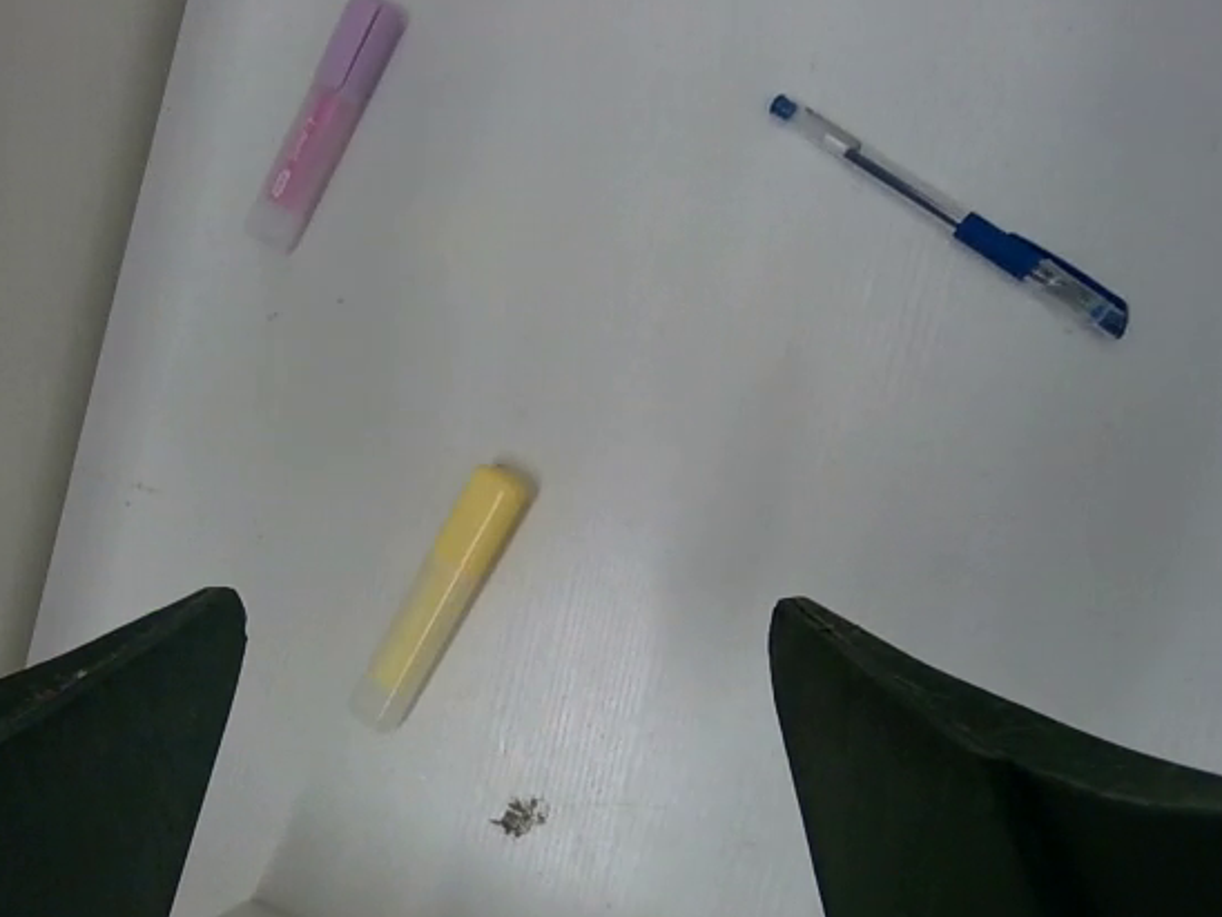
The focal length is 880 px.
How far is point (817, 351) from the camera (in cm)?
32.3
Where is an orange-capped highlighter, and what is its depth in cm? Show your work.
Position in the image: (489, 509)
Opposite edges: (370, 723), (511, 469)
Size in the image = sqrt((511 - 370)^2 + (723 - 469)^2) = 291 px
Physical size ≈ 11.8 cm
Depth = focal length * physical size / size in the image = 880 * 11.8 / 291 = 35.7 cm
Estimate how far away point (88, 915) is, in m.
0.100
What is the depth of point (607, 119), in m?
0.352
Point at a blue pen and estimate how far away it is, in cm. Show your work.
Position in the image: (1011, 253)
Opposite edges: (773, 100), (1128, 325)
Size in the image = sqrt((1128 - 773)^2 + (325 - 100)^2) = 420 px
Physical size ≈ 14.8 cm
Depth = focal length * physical size / size in the image = 880 * 14.8 / 420 = 31.0 cm
